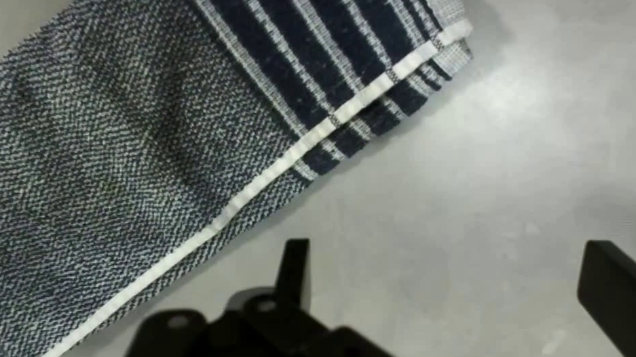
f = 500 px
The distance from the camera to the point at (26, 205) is 29 cm.
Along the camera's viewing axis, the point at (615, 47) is 28 cm out.
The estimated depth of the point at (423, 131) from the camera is 29 cm.
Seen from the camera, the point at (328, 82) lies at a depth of 26 cm.
